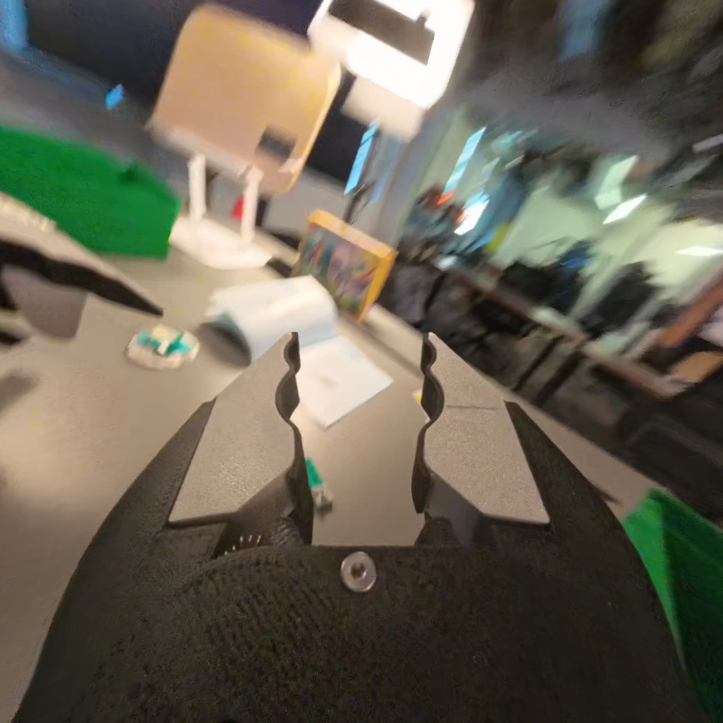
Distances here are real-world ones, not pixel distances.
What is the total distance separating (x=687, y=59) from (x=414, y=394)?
14.248ft

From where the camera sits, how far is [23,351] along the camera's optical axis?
10.64 inches

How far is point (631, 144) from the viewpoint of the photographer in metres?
3.61

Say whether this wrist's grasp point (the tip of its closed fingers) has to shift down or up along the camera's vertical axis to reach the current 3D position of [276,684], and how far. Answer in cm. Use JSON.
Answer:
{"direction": "down", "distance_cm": 5.5}

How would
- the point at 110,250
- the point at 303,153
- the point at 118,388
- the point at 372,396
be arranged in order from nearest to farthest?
the point at 118,388, the point at 372,396, the point at 110,250, the point at 303,153

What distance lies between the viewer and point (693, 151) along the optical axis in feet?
11.07

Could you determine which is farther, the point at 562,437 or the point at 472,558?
the point at 562,437

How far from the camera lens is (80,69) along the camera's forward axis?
1.04 m

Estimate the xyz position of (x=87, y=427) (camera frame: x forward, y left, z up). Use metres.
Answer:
(0.237, 0.214, -0.052)

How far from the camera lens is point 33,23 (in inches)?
36.38

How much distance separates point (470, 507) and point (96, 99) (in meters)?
3.30

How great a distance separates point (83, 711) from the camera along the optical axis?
38 mm

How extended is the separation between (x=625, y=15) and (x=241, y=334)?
471.9cm

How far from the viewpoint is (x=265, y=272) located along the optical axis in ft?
2.15

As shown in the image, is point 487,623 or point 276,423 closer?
point 487,623

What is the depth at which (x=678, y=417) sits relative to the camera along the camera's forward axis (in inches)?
59.94

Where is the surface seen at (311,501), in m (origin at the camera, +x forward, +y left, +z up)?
(0.259, 0.042, -0.119)

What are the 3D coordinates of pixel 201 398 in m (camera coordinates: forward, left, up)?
(0.306, 0.161, -0.037)

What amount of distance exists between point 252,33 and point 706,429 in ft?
7.46

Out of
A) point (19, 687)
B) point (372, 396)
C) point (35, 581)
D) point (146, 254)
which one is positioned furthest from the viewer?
point (146, 254)

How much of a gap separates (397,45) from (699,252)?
6.38 m

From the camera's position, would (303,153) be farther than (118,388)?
Yes

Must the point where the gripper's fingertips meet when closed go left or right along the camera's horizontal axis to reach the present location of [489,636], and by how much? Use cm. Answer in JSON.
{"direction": "right", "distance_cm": 1.8}

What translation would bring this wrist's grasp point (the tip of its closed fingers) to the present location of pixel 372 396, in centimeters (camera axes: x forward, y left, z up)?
(27.2, -1.6, -6.3)

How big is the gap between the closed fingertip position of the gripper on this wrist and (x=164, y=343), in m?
0.27

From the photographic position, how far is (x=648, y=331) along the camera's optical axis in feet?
15.05

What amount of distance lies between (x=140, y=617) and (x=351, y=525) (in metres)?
0.23
